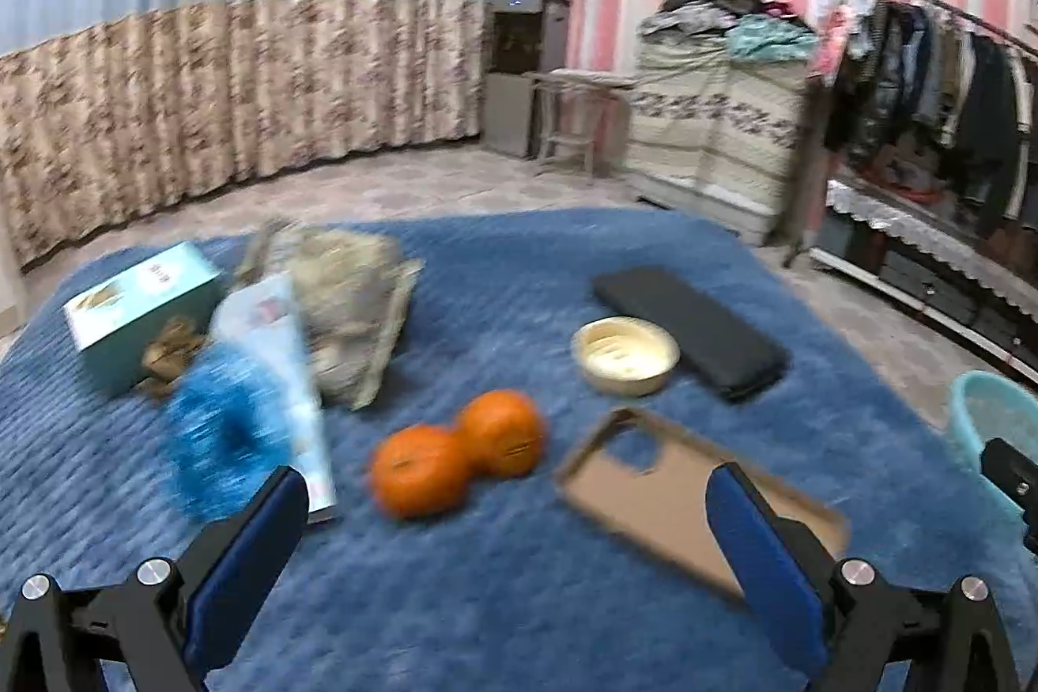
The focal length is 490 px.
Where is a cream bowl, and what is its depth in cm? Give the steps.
Pixel: (624, 353)
Opposite edges: (572, 344), (674, 368)
Size in the image = sqrt((674 - 572)**2 + (368 - 344)**2) = 105 px
Real size ~ 6.5 cm
Distance from the camera = focal length * real size / size in the image = 490 * 6.5 / 105 = 30.3 cm
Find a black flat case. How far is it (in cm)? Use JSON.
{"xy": [695, 330], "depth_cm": 32.5}
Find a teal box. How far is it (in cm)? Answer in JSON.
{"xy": [141, 310], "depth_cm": 24.3}
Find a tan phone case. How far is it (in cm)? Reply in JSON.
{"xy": [663, 504], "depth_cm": 21.9}
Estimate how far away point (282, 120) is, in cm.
213.2
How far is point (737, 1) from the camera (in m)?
1.586
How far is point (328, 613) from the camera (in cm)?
16.3
